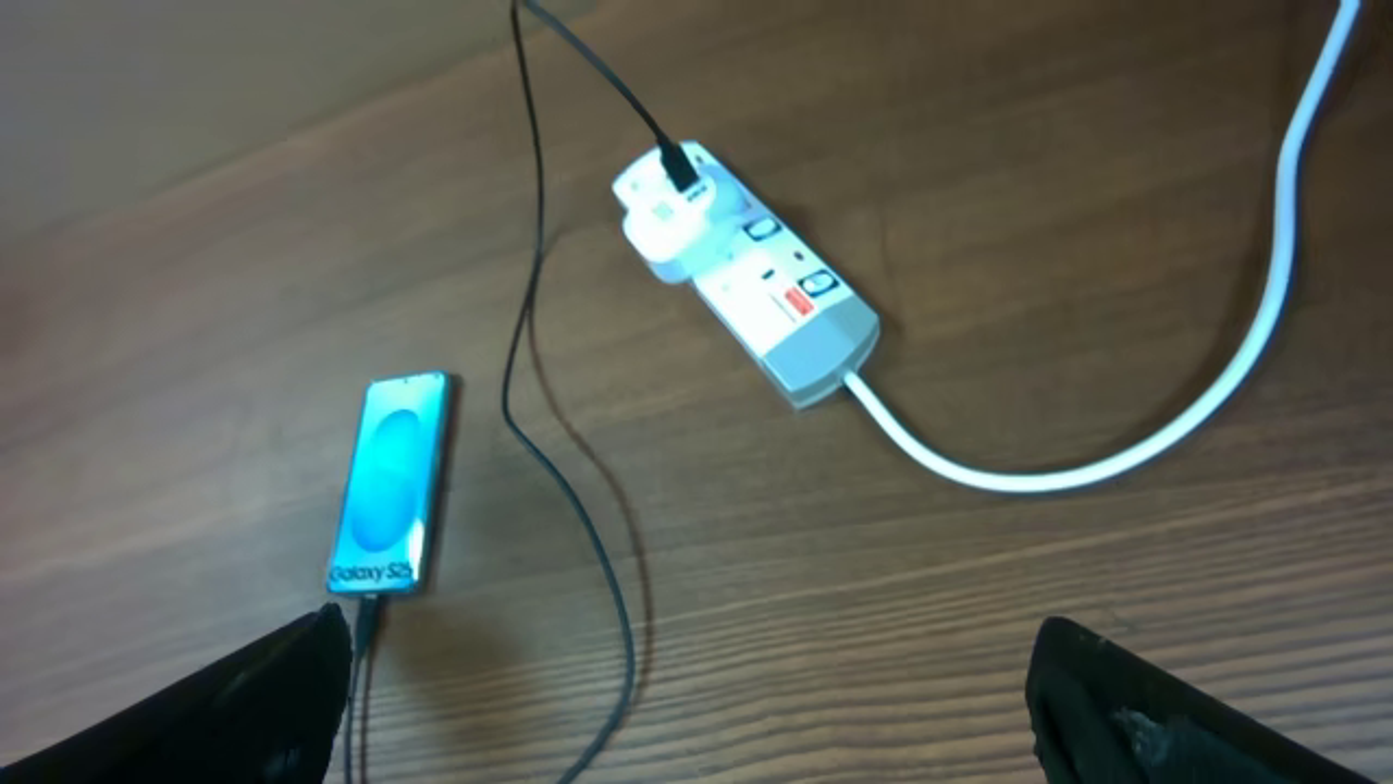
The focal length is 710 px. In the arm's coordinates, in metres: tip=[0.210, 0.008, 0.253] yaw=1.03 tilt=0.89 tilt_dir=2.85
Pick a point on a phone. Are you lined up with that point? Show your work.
Phone: pixel (395, 471)
Going straight down, the gripper lands at: (854, 695)
Error right in the picture ≈ -0.277 m
Error up in the picture ≈ 0.130 m
Picture right, in the arm's axes = (cos(yaw), sin(yaw)) = (cos(1.03), sin(1.03)) = (0.515, 0.857)
Picture up, in the arm's axes = (-sin(yaw), cos(yaw)) = (-0.857, 0.515)
Move = error right * picture right + error up * picture up = -0.277 * (0.515, 0.857) + 0.130 * (-0.857, 0.515) = (-0.254, -0.170) m
Target = tip + move = (0.210, 0.008) + (-0.254, -0.170) = (-0.044, -0.162) m
Distance to move = sqrt((-0.254)^2 + (-0.170)^2) = 0.306 m
Lined up (within 0.02 m)? 0.306 >= 0.02, so no
